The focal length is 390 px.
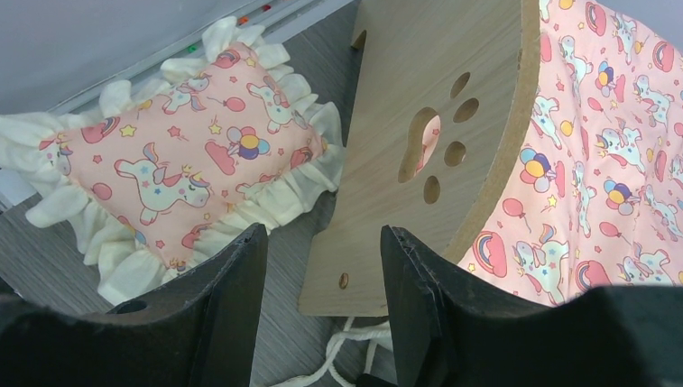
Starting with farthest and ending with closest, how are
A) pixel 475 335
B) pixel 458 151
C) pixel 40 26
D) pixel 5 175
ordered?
pixel 5 175 → pixel 40 26 → pixel 458 151 → pixel 475 335

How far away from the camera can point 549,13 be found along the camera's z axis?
358 mm

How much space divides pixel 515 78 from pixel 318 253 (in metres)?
0.237

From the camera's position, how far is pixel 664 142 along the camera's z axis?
0.417 metres

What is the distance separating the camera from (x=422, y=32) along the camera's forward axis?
11.36 inches

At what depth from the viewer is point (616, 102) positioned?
1.327 ft

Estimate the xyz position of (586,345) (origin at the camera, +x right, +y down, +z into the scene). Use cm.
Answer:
(2.5, 1.5, 3.9)

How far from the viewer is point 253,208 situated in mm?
346

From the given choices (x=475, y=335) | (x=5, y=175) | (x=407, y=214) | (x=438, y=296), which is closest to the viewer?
(x=475, y=335)

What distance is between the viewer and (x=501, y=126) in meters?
0.179

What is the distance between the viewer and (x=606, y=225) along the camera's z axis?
0.355 meters

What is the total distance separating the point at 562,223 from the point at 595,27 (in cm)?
20.7

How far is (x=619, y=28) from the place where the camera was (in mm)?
388

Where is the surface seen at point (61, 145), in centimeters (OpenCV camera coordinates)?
(-20.4, -3.5, 28.0)

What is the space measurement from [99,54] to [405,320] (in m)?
0.356

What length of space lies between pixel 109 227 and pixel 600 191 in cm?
42.5

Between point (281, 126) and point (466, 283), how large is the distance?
281 mm

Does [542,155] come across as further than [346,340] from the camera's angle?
No

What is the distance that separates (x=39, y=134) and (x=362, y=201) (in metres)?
0.246

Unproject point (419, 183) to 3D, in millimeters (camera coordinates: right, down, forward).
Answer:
(46, -6, 232)

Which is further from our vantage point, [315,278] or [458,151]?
[315,278]

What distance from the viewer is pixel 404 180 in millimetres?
259

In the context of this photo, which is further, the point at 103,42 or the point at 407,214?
the point at 103,42
